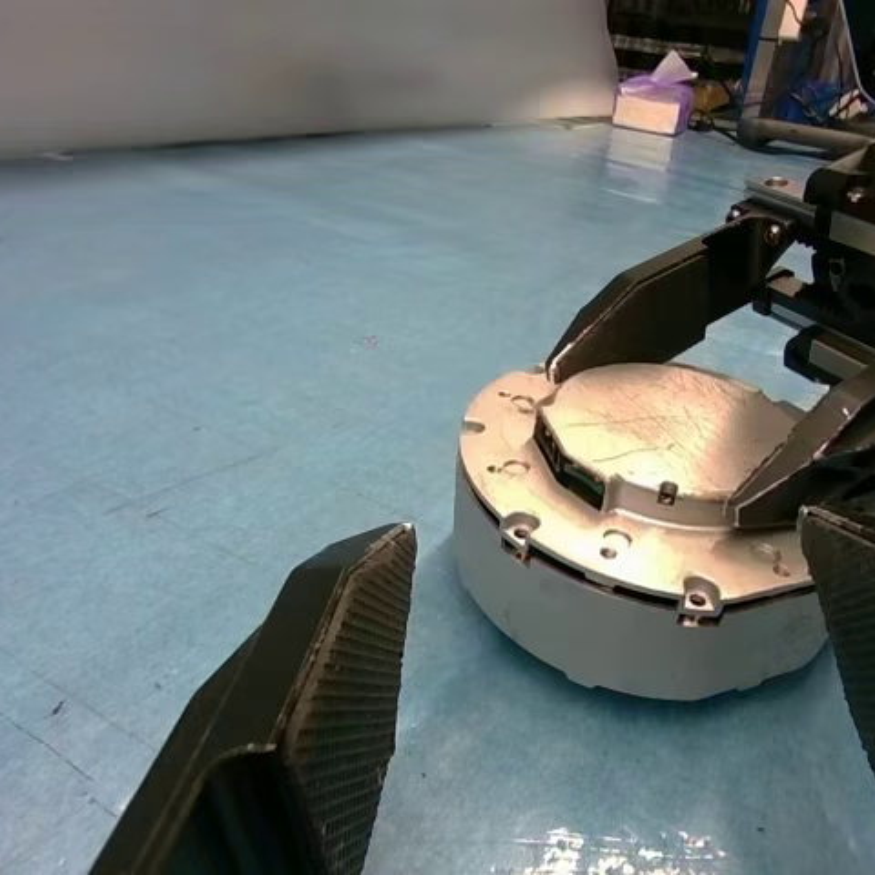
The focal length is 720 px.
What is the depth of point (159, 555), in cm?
17.0
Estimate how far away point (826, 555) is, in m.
0.102
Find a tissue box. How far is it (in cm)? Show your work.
Pixel: (658, 108)
Endpoints: (616, 97), (691, 112)
Size in the image = √((691 - 616)² + (112 - 97)²) = 76 px
Physical size ≈ 10.8 cm
Depth = focal length · physical size / size in the image = 720 · 10.8 / 76 = 102.3 cm
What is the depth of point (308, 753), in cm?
6.5
